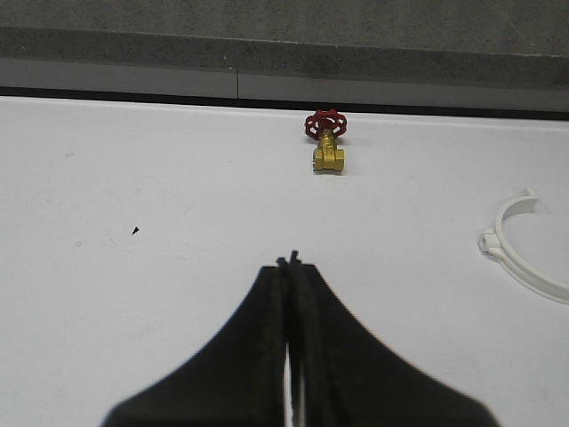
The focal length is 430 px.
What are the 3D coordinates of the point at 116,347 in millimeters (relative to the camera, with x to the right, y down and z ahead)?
(-132, 120, 342)

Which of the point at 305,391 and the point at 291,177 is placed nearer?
the point at 305,391

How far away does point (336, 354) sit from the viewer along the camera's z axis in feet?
0.249

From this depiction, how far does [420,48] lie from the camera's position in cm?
54.2

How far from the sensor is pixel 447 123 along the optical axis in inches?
23.46

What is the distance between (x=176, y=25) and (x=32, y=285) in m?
0.349

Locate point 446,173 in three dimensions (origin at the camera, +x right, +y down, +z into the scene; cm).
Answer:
(19.1, -2.3, 51.8)

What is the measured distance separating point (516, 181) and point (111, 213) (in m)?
0.455

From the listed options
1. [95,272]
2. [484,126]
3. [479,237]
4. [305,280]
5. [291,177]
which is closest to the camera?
[305,280]

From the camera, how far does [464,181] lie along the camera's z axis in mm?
511

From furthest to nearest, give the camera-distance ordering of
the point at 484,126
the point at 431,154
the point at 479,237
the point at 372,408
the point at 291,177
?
the point at 484,126
the point at 431,154
the point at 291,177
the point at 479,237
the point at 372,408

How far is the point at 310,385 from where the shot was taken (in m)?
0.072

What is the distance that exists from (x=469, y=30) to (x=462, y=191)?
0.242 m

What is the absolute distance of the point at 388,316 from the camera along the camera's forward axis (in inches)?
14.76

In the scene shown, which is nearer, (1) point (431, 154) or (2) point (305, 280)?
(2) point (305, 280)

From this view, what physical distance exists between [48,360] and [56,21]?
41.1 cm

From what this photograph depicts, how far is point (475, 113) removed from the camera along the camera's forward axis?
61.1 cm

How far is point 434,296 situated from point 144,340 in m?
0.249

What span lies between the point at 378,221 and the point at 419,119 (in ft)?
0.696

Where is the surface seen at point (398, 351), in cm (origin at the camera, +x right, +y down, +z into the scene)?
(9.1, 12.7, 35.2)

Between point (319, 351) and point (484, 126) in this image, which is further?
point (484, 126)

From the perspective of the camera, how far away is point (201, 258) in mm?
409

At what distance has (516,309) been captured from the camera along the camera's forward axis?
385 millimetres
